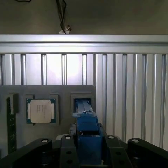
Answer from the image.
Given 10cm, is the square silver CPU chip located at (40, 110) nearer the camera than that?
No.
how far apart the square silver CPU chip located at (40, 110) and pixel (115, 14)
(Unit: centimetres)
Around 107cm.
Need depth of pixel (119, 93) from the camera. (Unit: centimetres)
Around 28cm.
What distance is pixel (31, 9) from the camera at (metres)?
Around 1.03m.
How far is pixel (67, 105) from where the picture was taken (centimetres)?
Around 26cm.
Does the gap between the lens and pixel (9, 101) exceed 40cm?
No.
